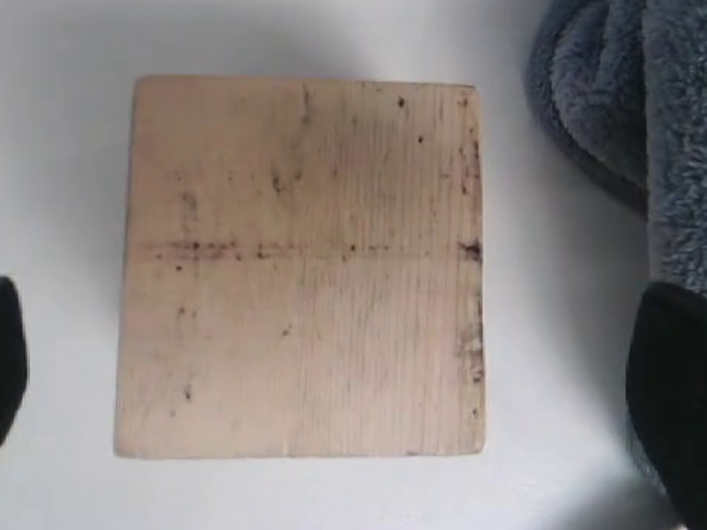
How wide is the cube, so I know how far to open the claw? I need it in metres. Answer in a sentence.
Measured across, the cube comes to 0.076m.
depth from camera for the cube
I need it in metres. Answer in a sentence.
The depth at the cube is 0.157m.
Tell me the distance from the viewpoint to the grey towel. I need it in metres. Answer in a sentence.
The z-distance from the camera to the grey towel is 0.172m.
